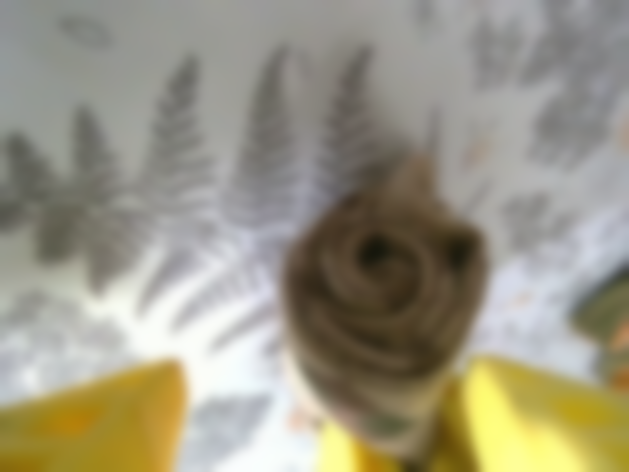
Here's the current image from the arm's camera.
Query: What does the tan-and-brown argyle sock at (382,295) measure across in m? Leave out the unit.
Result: 0.043
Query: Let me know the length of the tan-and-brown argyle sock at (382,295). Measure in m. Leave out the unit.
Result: 0.071
